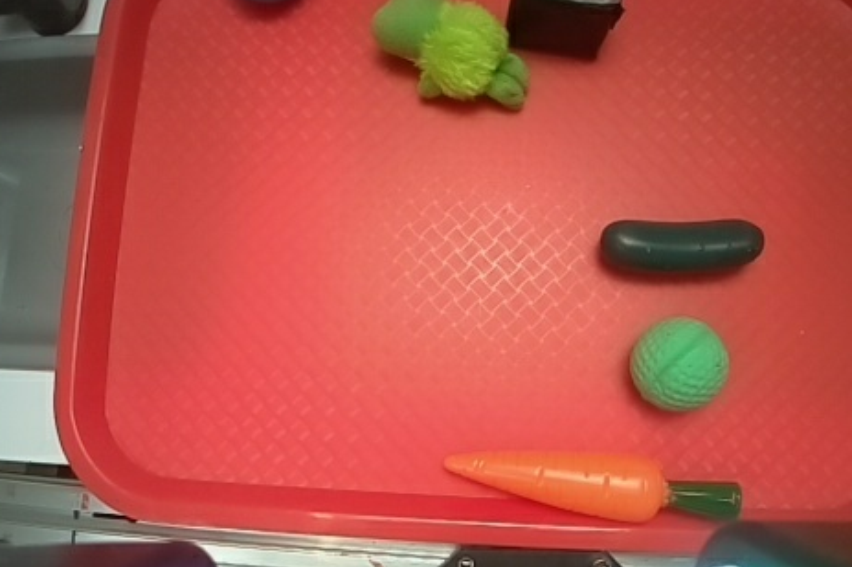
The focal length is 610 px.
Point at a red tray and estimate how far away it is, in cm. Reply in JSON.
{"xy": [342, 334], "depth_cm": 29.5}
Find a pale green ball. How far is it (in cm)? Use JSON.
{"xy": [682, 366], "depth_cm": 25.2}
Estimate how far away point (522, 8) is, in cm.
27.4
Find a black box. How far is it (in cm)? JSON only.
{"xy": [566, 4], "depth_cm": 26.7}
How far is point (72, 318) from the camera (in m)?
0.29
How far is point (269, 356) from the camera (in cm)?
29.5
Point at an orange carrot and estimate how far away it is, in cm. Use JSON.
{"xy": [566, 483], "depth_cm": 26.6}
